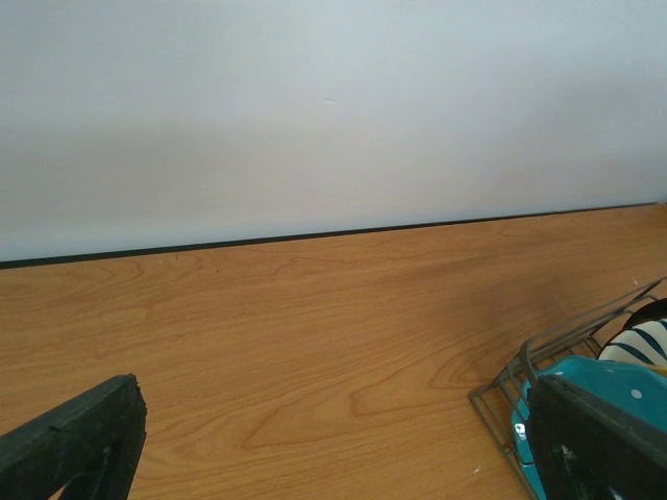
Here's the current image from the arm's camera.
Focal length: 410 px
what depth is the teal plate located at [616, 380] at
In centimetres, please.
32.0
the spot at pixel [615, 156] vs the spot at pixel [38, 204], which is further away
spot at pixel [615, 156]
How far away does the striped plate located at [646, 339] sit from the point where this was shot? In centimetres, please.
38.9
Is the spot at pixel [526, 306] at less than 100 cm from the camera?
Yep
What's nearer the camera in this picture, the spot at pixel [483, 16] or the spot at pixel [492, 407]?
spot at pixel [483, 16]
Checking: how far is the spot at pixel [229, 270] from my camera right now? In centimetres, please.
44.9
